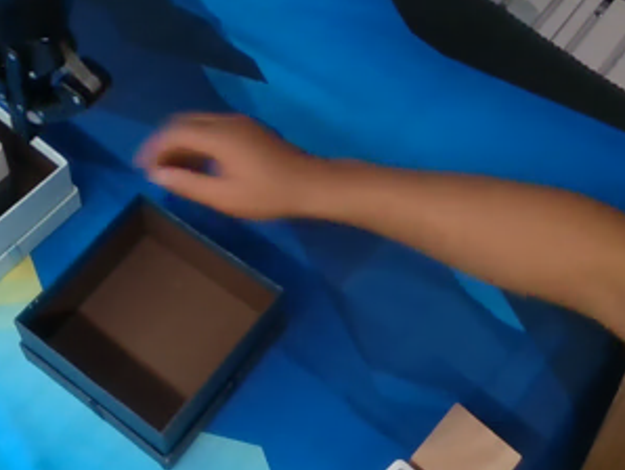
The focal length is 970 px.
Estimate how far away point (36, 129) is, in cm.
62.8
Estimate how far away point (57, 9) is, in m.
0.528
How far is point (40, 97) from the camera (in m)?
0.598
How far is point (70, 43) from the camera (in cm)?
55.4
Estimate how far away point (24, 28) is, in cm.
51.9
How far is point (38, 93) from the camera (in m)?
0.601
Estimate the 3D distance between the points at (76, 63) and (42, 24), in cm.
3.8
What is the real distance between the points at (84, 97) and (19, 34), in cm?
5.4
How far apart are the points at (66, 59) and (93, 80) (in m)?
0.020
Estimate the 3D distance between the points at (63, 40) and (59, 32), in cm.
1.0
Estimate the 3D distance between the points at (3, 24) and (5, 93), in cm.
9.8
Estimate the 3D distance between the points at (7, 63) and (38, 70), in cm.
1.8
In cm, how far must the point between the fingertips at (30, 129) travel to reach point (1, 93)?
4.8
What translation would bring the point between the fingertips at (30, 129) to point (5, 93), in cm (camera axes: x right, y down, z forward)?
-0.7, -1.9, -4.5
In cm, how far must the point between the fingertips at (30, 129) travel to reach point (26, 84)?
7.2
